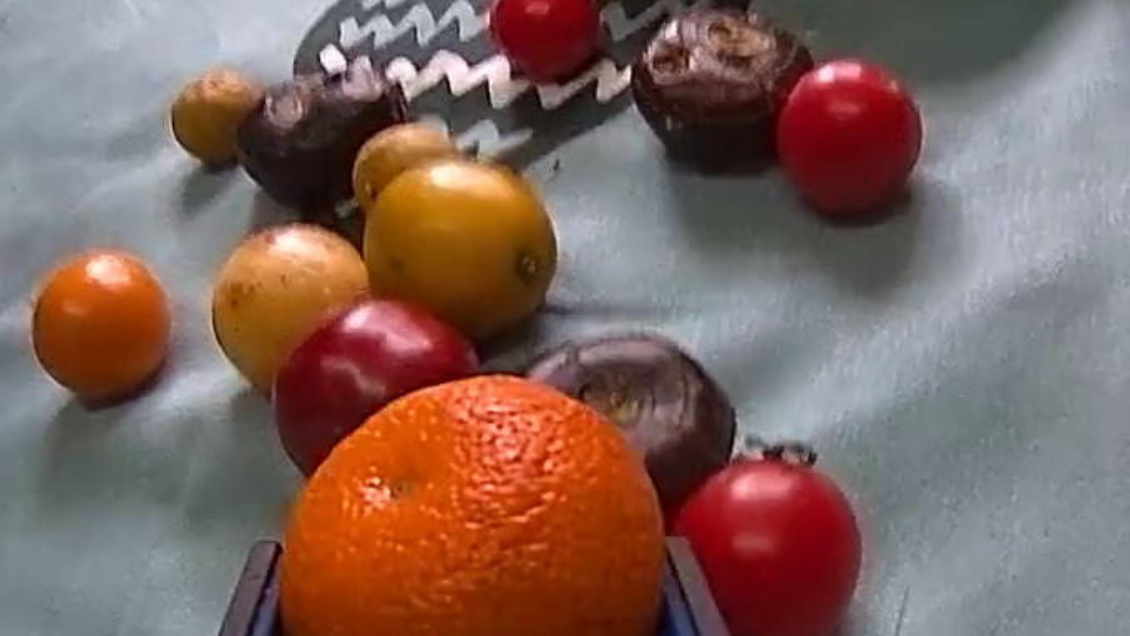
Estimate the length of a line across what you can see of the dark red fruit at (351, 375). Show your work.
Physical span ≈ 3.6 cm
Edges: (275, 421), (442, 321)
Apparent span = √((442 - 275)² + (421 - 321)²) = 195 px
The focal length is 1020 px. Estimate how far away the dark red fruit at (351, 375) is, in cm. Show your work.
Depth = focal length · physical span / apparent span = 1020 · 3.6 / 195 = 18.8 cm
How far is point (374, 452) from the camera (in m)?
0.11
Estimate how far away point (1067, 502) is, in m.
0.14
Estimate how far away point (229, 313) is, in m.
0.21
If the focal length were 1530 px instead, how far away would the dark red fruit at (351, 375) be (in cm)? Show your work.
Depth = focal length · physical span / apparent span = 1530 · 3.6 / 195 = 28.2 cm
